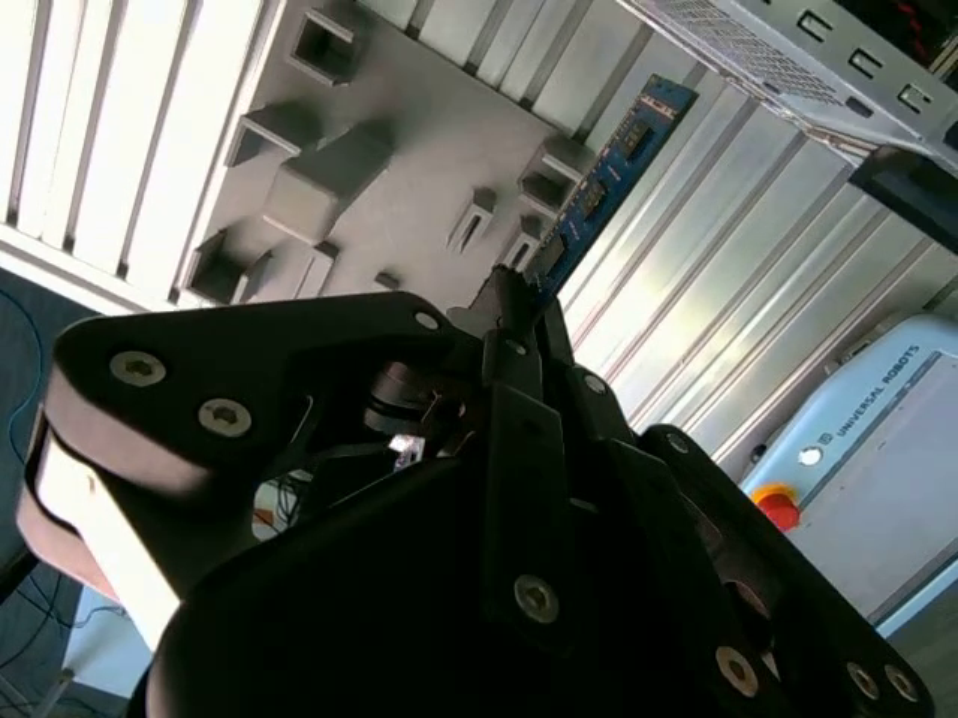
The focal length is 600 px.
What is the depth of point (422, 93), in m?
0.358
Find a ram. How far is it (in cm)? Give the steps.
Location: (606, 180)
Opposite edges: (535, 288), (676, 84)
Apparent size = √((676 − 535)² + (288 − 84)²) = 248 px
Physical size ≈ 5.9 cm
Depth = focal length × physical size / apparent size = 600 × 5.9 / 248 = 14.3 cm
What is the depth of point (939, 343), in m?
0.385
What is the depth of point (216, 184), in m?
0.397
